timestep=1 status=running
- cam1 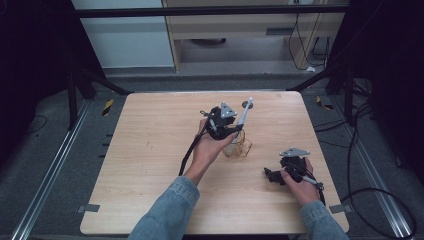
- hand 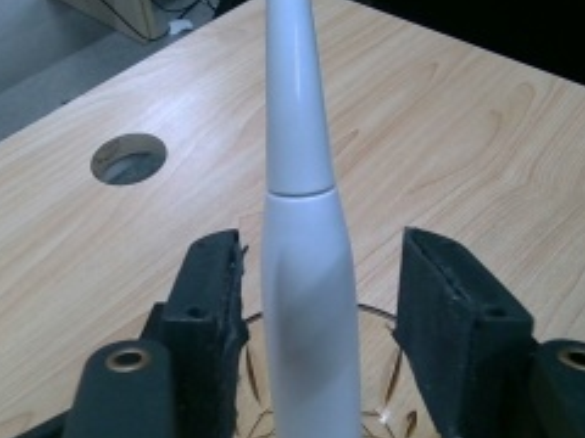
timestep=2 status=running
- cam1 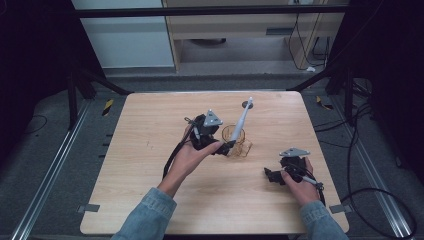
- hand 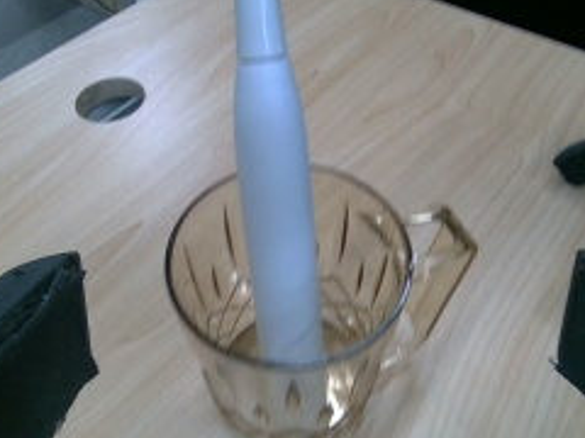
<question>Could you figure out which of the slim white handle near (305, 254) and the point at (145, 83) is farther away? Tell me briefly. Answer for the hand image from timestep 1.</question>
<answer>The point at (145, 83).</answer>
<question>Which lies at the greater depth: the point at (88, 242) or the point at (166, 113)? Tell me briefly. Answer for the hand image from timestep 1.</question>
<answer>The point at (166, 113), I'd say.</answer>
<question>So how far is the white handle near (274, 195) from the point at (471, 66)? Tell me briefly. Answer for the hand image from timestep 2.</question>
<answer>About 11.0 inches apart.</answer>
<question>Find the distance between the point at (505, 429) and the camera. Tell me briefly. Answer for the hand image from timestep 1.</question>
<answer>Maybe 3.0 inches.</answer>
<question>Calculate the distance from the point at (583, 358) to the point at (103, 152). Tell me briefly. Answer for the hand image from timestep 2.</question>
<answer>Approximately 12.1 inches.</answer>
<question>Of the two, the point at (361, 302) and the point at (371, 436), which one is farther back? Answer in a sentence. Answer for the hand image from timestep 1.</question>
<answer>The point at (361, 302), it's more distant.</answer>
